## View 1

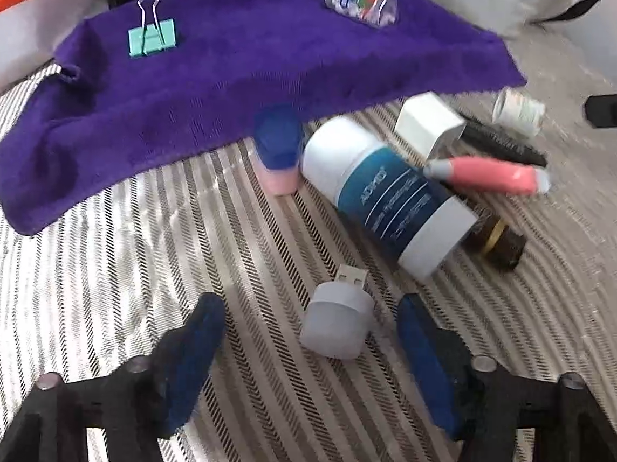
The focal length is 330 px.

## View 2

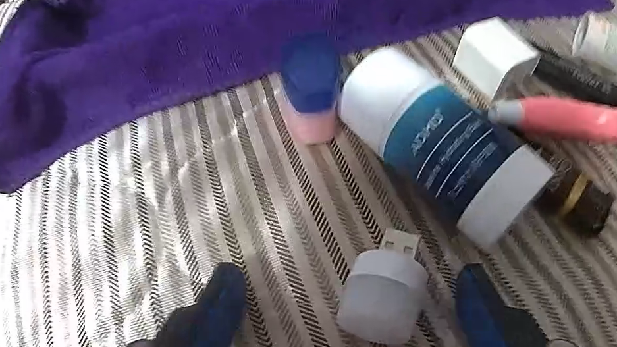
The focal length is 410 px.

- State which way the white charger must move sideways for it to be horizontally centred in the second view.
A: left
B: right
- A
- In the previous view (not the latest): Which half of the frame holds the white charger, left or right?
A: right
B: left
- A
